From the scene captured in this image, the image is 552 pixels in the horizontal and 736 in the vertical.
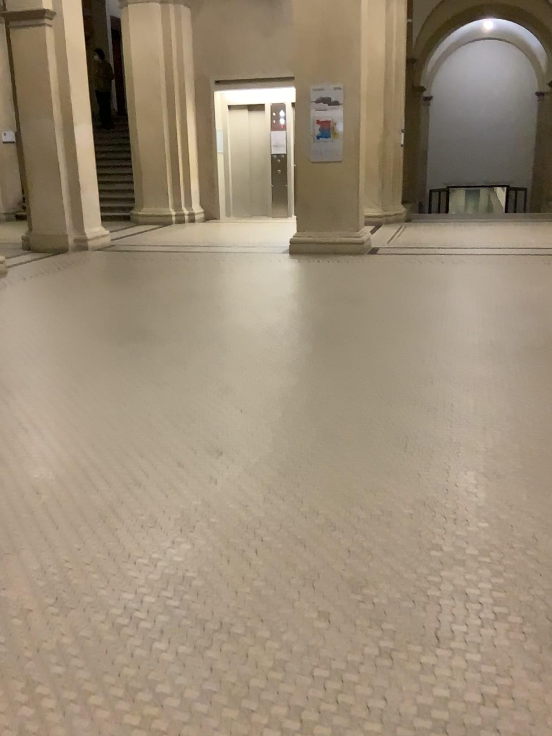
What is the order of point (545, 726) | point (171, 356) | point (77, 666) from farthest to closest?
point (171, 356) > point (77, 666) > point (545, 726)

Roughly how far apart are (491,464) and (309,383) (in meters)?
1.35

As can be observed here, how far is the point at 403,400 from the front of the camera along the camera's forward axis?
3980mm

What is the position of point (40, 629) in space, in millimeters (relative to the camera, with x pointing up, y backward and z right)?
(-787, -2178, -710)

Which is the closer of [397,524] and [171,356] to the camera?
[397,524]

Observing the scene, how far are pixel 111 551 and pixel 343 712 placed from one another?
1083 millimetres

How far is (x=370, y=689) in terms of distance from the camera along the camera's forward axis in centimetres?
191

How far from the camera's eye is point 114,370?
4597 mm

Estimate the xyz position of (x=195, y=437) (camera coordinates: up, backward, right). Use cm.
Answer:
(-34, -355, -40)

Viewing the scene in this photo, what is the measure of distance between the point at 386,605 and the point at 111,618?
0.85m

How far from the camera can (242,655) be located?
2.05m

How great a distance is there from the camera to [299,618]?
2202mm

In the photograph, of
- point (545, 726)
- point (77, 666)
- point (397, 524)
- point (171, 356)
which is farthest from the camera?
point (171, 356)

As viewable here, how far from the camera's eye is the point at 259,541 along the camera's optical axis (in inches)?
104

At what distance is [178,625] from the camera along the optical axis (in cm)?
218

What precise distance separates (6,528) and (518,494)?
6.63 ft

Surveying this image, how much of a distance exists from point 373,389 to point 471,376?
63 cm

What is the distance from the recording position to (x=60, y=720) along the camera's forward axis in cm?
183

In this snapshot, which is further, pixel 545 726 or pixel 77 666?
pixel 77 666

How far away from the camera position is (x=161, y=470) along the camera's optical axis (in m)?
3.20

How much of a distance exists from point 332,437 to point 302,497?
2.09ft

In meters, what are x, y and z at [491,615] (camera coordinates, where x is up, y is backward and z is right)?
(-0.75, -2.20, 0.65)
